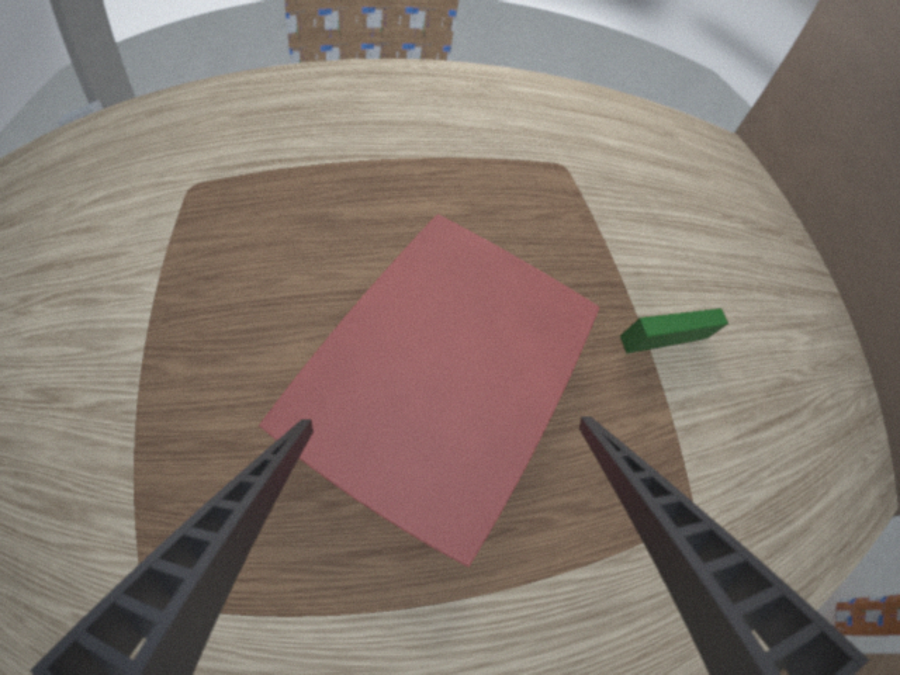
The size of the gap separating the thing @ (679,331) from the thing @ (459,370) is 1.3 inches.
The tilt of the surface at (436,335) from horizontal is 0°.
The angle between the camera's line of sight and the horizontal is 63°.
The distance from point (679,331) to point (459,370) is 6.3 inches.
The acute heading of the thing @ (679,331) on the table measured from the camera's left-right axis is 11°.
